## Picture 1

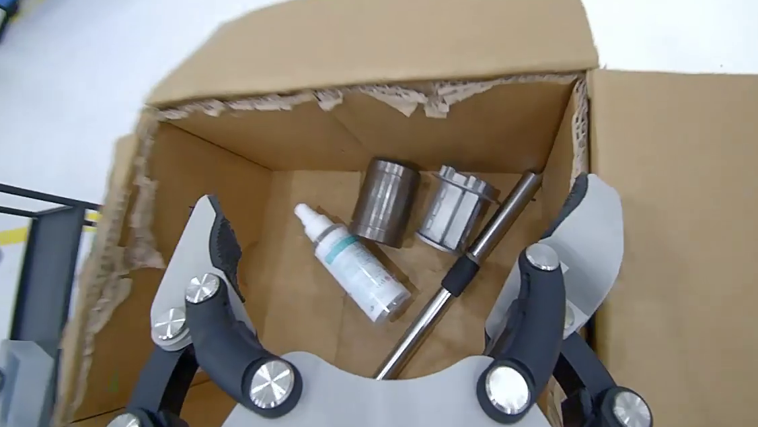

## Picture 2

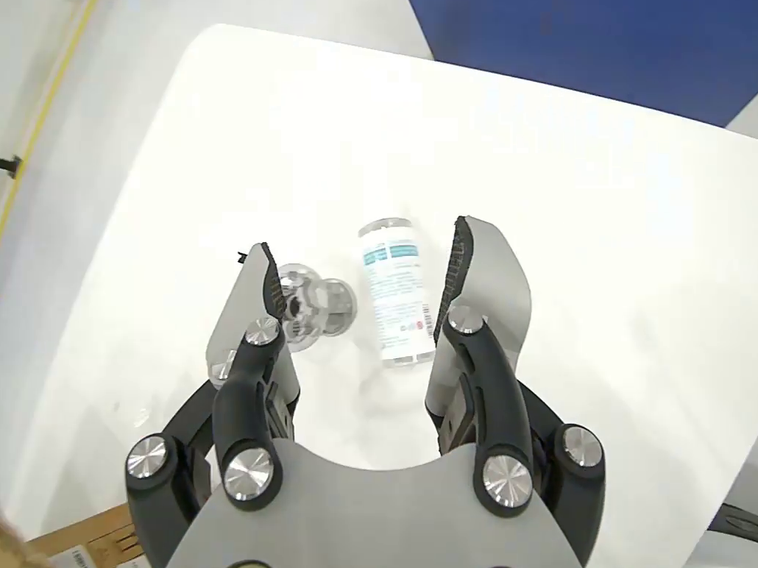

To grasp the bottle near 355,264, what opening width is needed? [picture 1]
3.7 cm
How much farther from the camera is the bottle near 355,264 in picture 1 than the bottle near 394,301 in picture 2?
5.5 cm
